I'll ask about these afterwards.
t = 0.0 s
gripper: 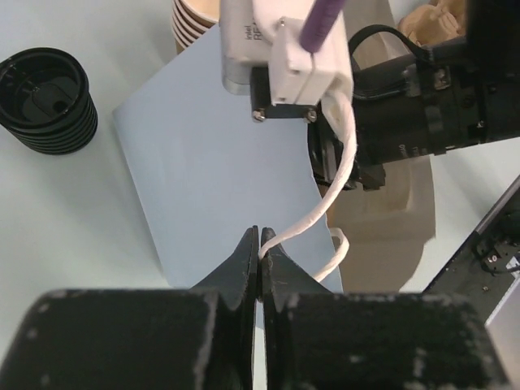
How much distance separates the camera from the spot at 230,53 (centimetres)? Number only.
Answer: 11.2
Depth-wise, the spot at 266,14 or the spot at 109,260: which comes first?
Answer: spot at 266,14
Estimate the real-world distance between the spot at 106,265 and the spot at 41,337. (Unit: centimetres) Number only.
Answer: 39.4
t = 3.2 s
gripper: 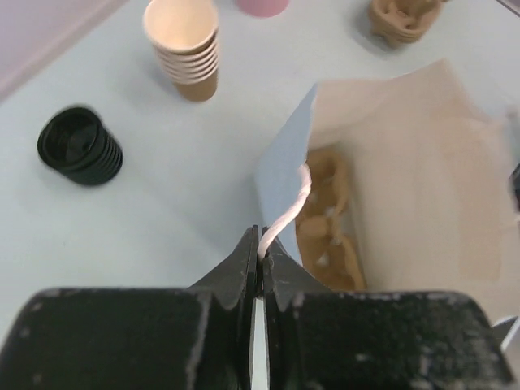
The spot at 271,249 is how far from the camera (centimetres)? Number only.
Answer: 11.3
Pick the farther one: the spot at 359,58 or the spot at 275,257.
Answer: spot at 359,58
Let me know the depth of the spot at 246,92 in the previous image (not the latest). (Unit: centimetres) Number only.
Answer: 12.9
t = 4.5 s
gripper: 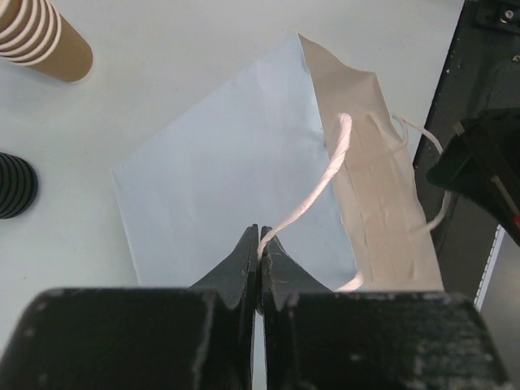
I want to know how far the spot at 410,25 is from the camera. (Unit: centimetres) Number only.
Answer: 41.9
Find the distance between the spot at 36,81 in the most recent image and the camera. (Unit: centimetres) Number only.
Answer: 45.8
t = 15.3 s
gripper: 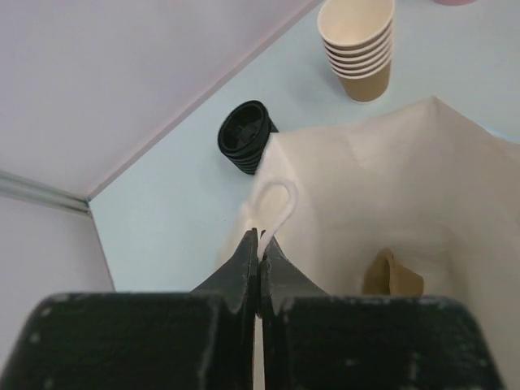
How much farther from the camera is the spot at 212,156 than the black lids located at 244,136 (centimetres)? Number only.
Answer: 10.2
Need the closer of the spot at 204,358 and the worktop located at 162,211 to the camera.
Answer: spot at 204,358
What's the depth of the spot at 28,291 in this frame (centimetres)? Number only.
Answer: 49.4
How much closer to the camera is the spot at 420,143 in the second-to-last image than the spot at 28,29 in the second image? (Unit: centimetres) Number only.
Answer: 8.0
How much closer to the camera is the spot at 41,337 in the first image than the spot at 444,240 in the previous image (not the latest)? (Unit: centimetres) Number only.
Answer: 36.7
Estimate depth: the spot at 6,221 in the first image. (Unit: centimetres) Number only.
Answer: 35.7
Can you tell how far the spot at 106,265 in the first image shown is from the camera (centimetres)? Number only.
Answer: 38.1
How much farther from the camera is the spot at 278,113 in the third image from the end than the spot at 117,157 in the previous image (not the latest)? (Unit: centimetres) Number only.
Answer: 8.5
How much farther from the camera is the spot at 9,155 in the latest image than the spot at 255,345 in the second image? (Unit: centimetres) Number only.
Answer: 9.9
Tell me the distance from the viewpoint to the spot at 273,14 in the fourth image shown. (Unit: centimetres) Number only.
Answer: 59.1
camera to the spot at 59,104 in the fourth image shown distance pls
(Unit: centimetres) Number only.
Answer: 52.1
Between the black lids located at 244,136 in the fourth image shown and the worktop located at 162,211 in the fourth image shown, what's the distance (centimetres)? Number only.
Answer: 22.8
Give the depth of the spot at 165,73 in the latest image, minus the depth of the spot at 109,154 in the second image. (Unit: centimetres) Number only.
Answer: 13.7
